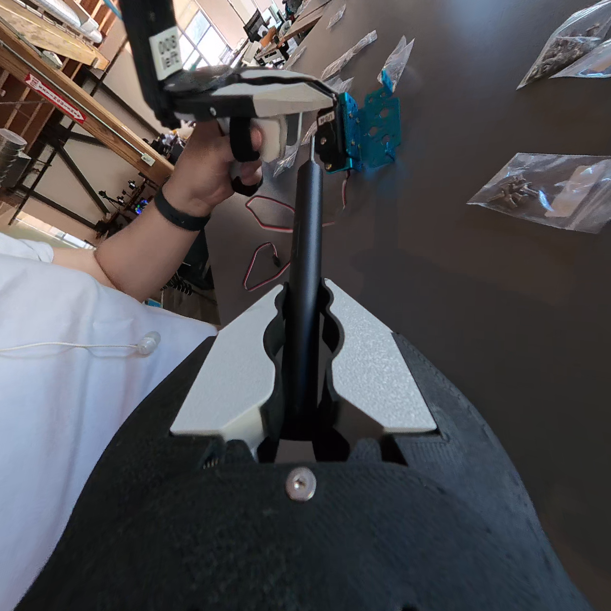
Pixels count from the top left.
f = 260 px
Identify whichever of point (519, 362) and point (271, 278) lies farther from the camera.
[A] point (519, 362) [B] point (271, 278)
B
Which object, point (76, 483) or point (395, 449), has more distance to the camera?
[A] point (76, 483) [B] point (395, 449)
A
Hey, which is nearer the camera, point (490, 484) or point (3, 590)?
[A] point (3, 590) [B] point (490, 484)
B
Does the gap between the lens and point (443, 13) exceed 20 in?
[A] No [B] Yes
A
